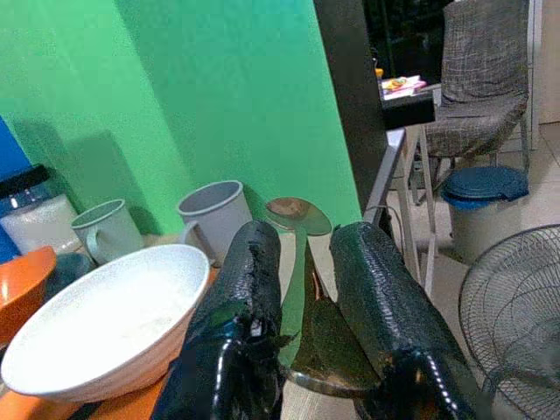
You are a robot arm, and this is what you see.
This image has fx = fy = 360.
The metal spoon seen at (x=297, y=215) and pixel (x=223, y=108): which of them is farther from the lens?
pixel (x=223, y=108)
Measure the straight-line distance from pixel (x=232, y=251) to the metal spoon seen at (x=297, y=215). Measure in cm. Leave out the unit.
6
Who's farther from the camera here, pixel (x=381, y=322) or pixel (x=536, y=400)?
pixel (x=536, y=400)
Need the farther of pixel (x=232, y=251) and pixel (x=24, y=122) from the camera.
pixel (x=24, y=122)
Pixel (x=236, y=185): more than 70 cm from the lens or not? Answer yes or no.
No
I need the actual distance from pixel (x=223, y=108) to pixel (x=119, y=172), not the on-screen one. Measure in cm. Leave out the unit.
23
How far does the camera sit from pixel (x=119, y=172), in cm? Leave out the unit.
53
